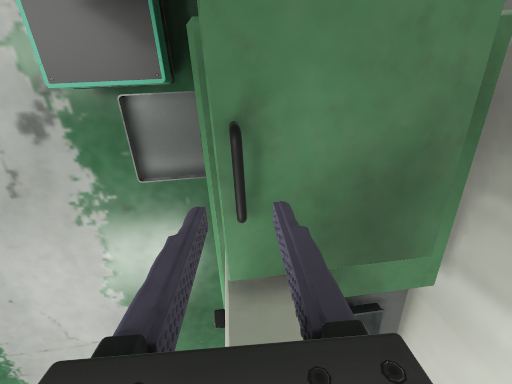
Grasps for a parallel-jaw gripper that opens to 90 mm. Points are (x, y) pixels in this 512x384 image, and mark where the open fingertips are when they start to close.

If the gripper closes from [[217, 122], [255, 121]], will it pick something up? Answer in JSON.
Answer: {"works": false, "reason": "off_balance"}

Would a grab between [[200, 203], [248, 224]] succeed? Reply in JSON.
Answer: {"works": false, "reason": "slips"}

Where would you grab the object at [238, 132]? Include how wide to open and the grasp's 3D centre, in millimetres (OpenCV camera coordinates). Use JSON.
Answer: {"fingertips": [[222, 172], [252, 170]], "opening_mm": 34, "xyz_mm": [-21, -24, 274]}

